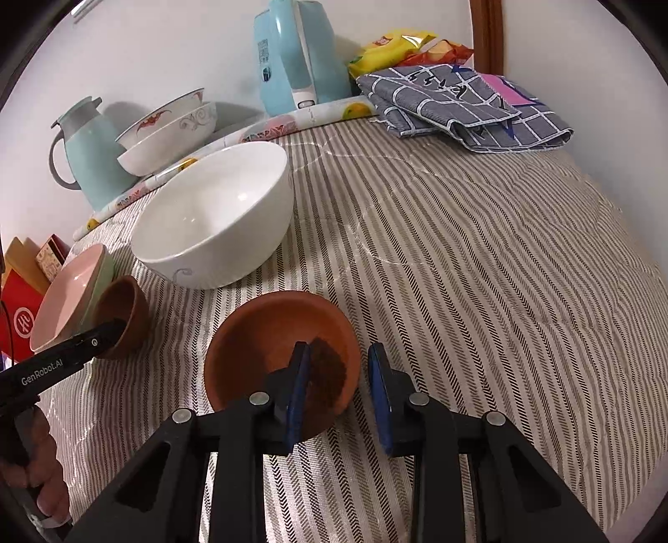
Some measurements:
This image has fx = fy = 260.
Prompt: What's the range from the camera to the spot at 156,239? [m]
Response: 0.148 m.

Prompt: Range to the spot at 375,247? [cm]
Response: 16.8 cm.

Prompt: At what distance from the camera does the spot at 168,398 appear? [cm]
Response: 12.6 cm.

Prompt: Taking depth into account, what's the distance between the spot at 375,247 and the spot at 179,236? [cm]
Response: 14.8 cm.

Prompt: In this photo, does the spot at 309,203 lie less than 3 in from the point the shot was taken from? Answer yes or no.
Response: No.

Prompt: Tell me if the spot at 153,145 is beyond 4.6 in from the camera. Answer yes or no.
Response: Yes.

